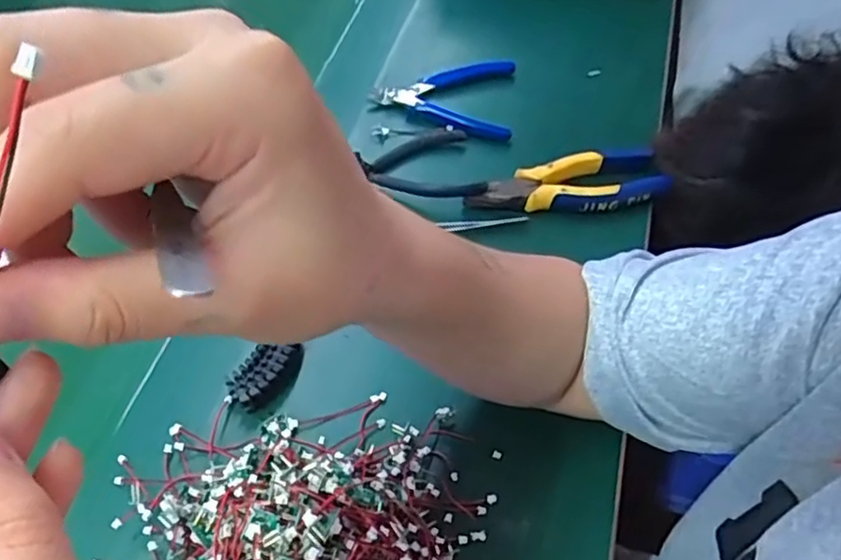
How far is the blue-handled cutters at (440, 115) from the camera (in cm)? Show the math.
Edges: (374, 100), (515, 66)
Actual span: about 12.8 cm
Span in pixels = sqrt((515 - 374)^2 + (100 - 66)^2) = 145 px
Focal length: about 650 px
Depth = focal length * actual span / span in pixels = 650 * 12.8 / 145 = 57.4 cm
